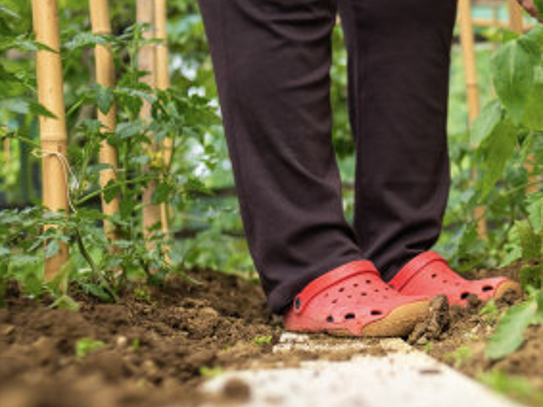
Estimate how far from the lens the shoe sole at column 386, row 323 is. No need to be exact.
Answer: Around 2.1 m.
